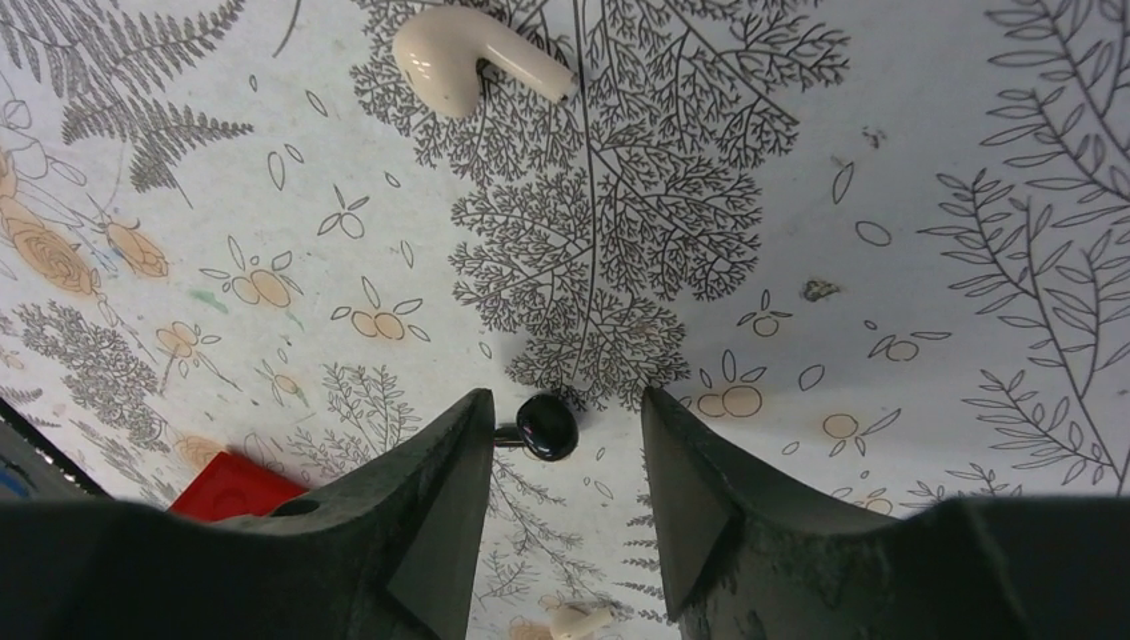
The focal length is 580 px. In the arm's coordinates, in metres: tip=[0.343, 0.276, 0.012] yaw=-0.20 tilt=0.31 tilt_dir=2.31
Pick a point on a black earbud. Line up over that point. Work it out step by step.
Black earbud: at (543, 432)
Where the gripper would land: (573, 380)
Error right in the image ~ -0.006 m
Error up in the image ~ -0.012 m
Image right, in the arm's axes = (cos(yaw), sin(yaw)) = (cos(-0.20), sin(-0.20)) = (0.980, -0.199)
Image up, in the arm's axes = (-sin(yaw), cos(yaw)) = (0.199, 0.980)
Move = error right * image right + error up * image up = -0.006 * (0.980, -0.199) + (-0.012) * (0.199, 0.980) = (-0.008, -0.011) m
Goal = tip + move = (0.343, 0.276) + (-0.008, -0.011) = (0.335, 0.265) m
Distance to move = sqrt((-0.008)**2 + (-0.011)**2) = 0.014 m
Lined up already (within 0.02 m)? 0.014 < 0.02, so yes
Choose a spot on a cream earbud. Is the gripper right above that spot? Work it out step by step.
Cream earbud: at (449, 36)
Where the gripper would land: (573, 380)
Error right in the image ~ -0.018 m
Error up in the image ~ 0.085 m
Image right, in the arm's axes = (cos(yaw), sin(yaw)) = (cos(-0.20), sin(-0.20)) = (0.980, -0.199)
Image up, in the arm's axes = (-sin(yaw), cos(yaw)) = (0.199, 0.980)
Move = error right * image right + error up * image up = -0.018 * (0.980, -0.199) + 0.085 * (0.199, 0.980) = (-0.001, 0.087) m
Goal = tip + move = (0.343, 0.276) + (-0.001, 0.087) = (0.342, 0.363) m
Distance to move = sqrt((-0.001)**2 + 0.087**2) = 0.087 m
Lined up (within 0.02 m)? 0.087 >= 0.02, so no
